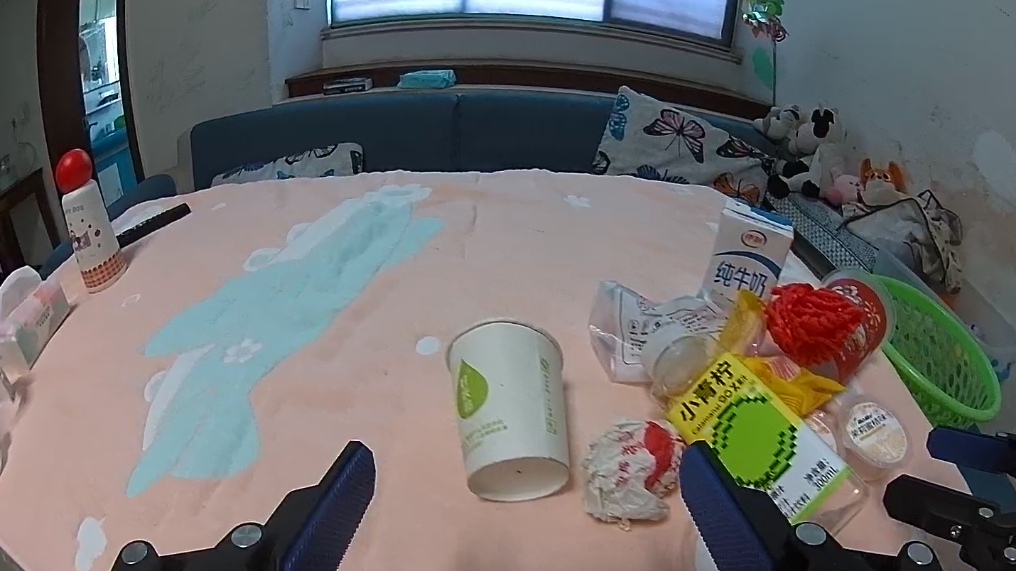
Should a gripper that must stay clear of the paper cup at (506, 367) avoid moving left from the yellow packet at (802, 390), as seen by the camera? yes
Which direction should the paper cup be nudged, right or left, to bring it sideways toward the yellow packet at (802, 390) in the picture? right
